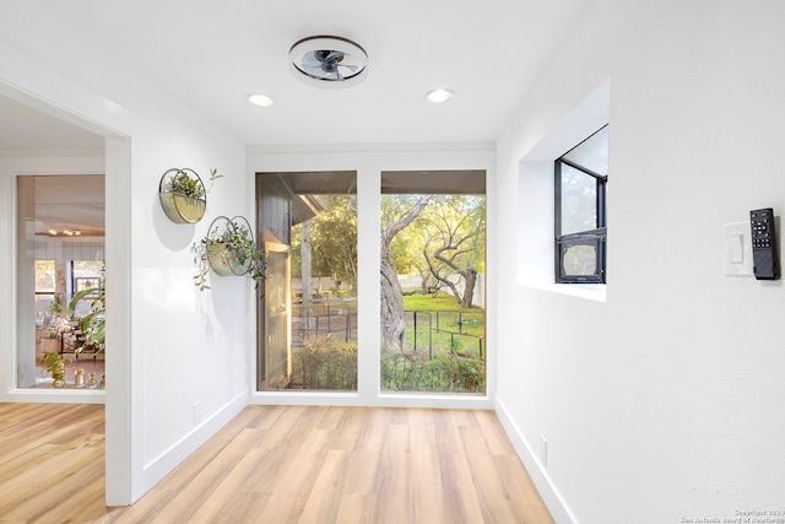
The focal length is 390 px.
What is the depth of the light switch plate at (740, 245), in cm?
84.3
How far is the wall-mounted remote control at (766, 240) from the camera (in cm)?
76.7
